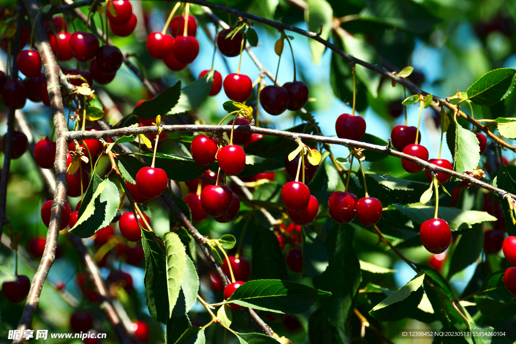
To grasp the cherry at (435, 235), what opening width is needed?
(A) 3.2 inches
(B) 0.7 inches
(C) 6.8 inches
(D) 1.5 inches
(B)
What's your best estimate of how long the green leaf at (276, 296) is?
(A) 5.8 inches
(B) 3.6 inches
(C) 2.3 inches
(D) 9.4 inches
(C)
